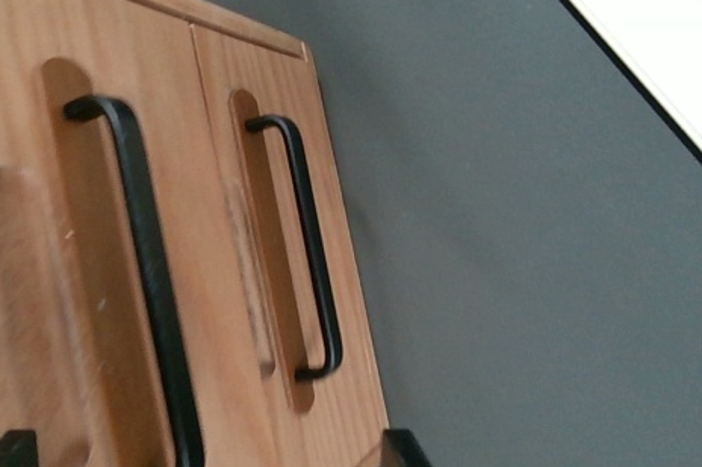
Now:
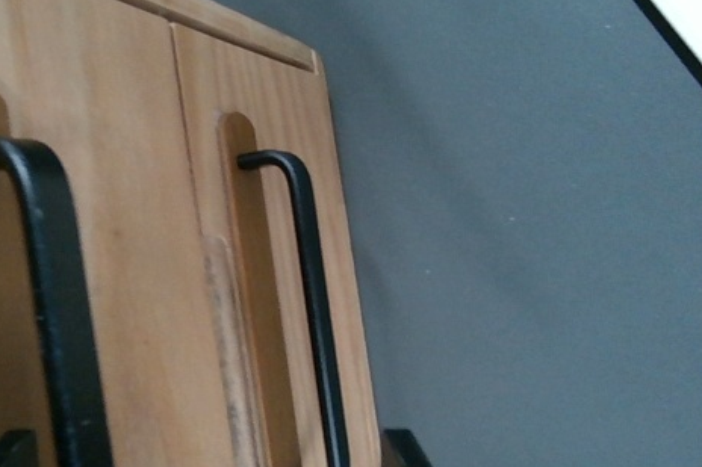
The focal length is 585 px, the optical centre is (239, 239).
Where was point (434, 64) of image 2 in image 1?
[400, 46]
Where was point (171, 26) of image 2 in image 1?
[191, 27]
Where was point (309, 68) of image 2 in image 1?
[299, 56]
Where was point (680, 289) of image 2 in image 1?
[597, 209]
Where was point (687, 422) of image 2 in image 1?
[610, 314]
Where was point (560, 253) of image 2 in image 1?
[506, 189]
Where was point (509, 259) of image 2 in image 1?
[467, 198]
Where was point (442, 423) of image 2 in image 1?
[424, 338]
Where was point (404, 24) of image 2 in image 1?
[374, 16]
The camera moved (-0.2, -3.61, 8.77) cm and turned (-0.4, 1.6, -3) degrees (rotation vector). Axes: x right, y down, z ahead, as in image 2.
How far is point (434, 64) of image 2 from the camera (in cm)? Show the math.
Same point in image 1: (400, 46)
Lens distortion: small
Without the rotation = (400, 46) rotated by (0.4, -1.6, 3) degrees = (393, 51)
Shift in x = 393 - 434 = -41 px
Pixels from centre = 393 - 239 = 154 px
Depth = (focal length × move right - pixels from centre × move ahead) / shift = (585 × (-0.2) - 154 × 8.77) / (-41) = (-117 - 1350.58) / (-41) = -1467.58 / (-41) = 35.8 cm
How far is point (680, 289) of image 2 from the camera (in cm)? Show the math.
Same point in image 1: (597, 209)
Lens distortion: small
Without the rotation = (597, 209) rotated by (0.4, -1.6, 3) degrees = (576, 223)
Shift in x = 576 - 680 = -104 px
Pixels from centre = 576 - 239 = 337 px
Depth = (focal length × move right - pixels from centre × move ahead) / shift = (585 × (-0.2) - 337 × 8.77) / (-104) = (-117 - 2955.49) / (-104) = -3072.49 / (-104) = 29.5 cm
